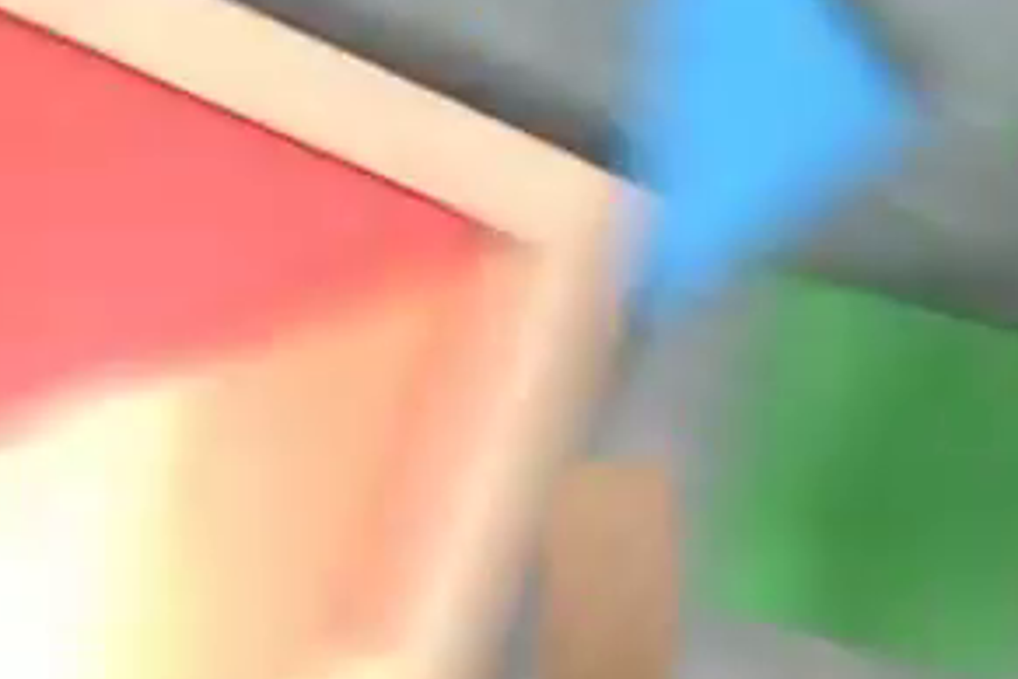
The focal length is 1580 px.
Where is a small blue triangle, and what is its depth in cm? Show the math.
Pixel: (771, 103)
Endpoints: (641, 65), (906, 92)
Apparent size = sqrt((906 - 641)^2 + (92 - 65)^2) = 266 px
Real size: about 2.6 cm
Depth = focal length * real size / apparent size = 1580 * 2.6 / 266 = 15.4 cm
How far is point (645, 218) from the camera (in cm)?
15.3
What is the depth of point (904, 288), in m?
0.16
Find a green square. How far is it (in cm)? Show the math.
Pixel: (918, 453)
Endpoints: (861, 645), (954, 319)
Apparent size = sqrt((954 - 861)^2 + (645 - 319)^2) = 339 px
Real size: about 3.4 cm
Depth = focal length * real size / apparent size = 1580 * 3.4 / 339 = 15.8 cm
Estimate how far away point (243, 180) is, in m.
0.15
